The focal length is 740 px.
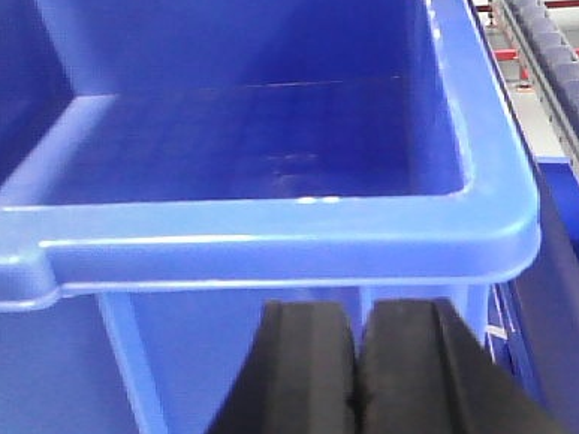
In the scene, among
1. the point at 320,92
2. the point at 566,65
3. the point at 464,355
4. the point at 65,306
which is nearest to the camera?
the point at 464,355

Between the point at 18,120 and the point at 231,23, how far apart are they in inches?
7.38

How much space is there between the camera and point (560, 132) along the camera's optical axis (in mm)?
630

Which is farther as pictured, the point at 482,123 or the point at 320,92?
the point at 320,92

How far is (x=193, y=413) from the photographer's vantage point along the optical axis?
21.7 centimetres

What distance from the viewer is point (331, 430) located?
8.2 cm

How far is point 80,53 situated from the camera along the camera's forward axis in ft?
2.141

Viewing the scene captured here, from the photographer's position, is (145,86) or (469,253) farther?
(145,86)

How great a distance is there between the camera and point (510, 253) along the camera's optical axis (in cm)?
15.8

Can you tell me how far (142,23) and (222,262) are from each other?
50.9 centimetres

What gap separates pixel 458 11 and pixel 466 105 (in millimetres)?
89

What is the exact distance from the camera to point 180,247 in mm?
165

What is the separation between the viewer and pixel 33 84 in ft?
2.103

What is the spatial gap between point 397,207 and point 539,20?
27.26 inches

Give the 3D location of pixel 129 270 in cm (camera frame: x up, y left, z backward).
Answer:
(-1.2, 3.5, -17.1)

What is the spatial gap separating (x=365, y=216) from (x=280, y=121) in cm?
43.0

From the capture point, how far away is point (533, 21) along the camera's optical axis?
775mm

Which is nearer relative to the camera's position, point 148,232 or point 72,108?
point 148,232

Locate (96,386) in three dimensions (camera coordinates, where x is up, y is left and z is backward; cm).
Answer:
(-4.5, 5.1, -20.9)

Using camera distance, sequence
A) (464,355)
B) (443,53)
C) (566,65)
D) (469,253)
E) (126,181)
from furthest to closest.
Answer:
(566,65) > (126,181) > (443,53) > (469,253) > (464,355)

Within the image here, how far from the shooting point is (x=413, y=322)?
0.340 ft

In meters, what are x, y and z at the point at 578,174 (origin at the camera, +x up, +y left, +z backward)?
(0.033, -0.230, -0.573)

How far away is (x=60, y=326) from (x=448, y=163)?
117mm
